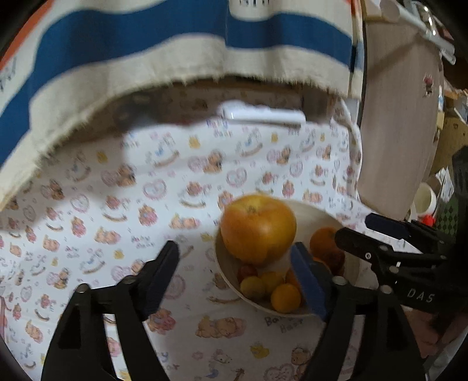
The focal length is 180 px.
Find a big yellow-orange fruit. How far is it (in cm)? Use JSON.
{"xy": [257, 226], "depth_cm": 16.8}
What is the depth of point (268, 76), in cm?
24.1
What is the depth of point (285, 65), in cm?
19.7
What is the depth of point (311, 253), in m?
0.213
